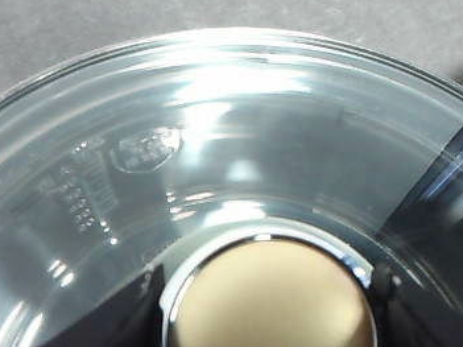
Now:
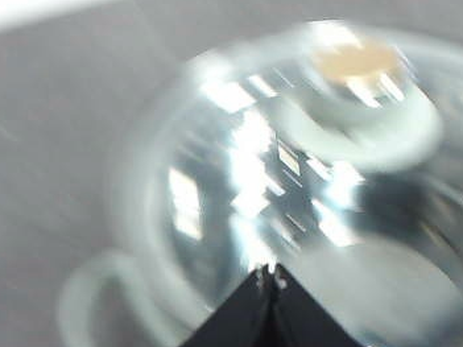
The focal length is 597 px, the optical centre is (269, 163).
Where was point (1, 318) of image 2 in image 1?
out of view
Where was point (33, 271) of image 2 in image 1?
out of view
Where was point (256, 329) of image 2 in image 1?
on the gripper
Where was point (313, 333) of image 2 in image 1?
on the gripper
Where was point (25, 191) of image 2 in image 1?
out of view
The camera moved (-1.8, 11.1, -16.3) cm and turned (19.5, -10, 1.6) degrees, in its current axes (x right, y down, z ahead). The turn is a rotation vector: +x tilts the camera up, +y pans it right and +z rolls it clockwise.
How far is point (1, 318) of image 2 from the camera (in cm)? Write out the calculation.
Same point in image 1: out of view, so can't triangulate
Estimated depth ≈ 40.9 cm
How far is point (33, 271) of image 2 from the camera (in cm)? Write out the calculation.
Same point in image 1: out of view, so can't triangulate
Estimated depth ≈ 43.8 cm
